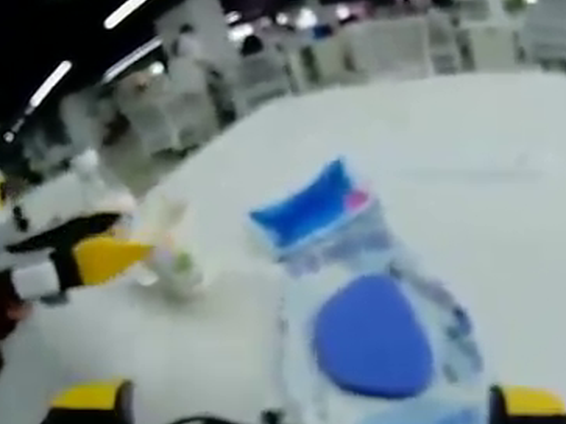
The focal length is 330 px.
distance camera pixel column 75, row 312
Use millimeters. 393 millimeters.
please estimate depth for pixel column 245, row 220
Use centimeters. 43.6 centimeters.
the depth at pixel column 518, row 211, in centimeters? 27.0 centimeters.
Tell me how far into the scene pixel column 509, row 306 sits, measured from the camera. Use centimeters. 19.3 centimeters.
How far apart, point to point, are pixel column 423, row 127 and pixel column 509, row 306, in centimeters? 39.3 centimeters.
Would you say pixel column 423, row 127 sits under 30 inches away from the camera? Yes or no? Yes.
